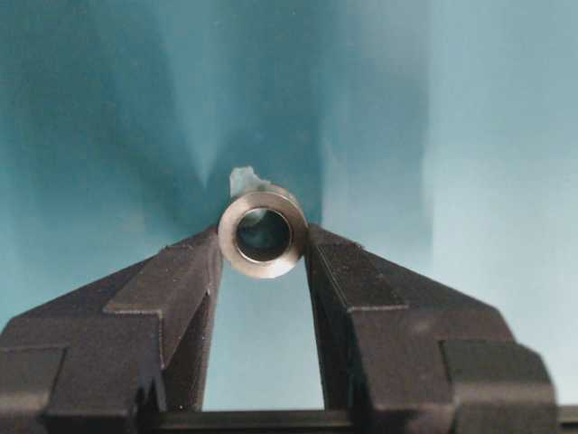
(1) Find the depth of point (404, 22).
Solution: It's 129 millimeters away.
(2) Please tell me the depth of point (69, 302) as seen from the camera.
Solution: It's about 86 millimeters away.
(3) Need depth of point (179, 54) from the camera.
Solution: Point (179, 54) sits about 130 millimeters away.
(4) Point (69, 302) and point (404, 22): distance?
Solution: Looks like 93 millimeters.
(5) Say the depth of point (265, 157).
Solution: Close to 136 millimeters.
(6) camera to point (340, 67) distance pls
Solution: It's about 131 millimeters away.
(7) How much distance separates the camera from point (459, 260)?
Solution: Depth: 143 millimeters.
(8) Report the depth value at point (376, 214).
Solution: The depth is 140 millimeters.
